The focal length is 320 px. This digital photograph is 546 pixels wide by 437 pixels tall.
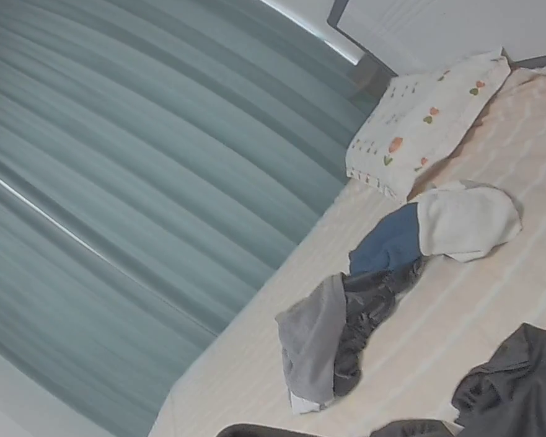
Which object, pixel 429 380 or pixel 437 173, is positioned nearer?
pixel 429 380

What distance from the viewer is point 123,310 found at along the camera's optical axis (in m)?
1.915

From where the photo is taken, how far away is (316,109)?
1.639m

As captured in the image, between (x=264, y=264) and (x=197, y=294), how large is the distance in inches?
18.11

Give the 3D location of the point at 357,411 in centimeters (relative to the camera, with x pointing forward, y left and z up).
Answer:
(43.8, -14.2, -28.7)

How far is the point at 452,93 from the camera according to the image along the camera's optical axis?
28.49 inches

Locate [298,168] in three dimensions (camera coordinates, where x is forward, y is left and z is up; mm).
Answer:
(1700, -133, 259)

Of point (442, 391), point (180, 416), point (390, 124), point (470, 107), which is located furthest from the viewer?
point (180, 416)

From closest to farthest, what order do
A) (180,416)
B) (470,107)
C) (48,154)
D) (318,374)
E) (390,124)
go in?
(318,374) → (470,107) → (390,124) → (180,416) → (48,154)

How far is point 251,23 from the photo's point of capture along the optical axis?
1.542 meters

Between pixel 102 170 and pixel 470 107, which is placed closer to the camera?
pixel 470 107

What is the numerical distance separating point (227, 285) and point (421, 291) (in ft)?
4.769

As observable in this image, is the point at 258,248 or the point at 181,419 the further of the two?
the point at 258,248

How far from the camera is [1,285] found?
191.2 centimetres

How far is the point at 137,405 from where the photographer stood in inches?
83.33

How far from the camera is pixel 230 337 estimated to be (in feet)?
4.474

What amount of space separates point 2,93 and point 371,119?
6.989 feet

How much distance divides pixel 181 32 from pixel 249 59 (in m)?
0.380

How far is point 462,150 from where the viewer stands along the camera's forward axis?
0.702 meters

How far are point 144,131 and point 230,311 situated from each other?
1.165 m

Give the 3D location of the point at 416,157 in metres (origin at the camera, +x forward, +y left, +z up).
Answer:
(0.747, -0.335, 0.148)

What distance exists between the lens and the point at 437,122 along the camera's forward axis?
733 millimetres

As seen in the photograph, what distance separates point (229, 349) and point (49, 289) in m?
1.567
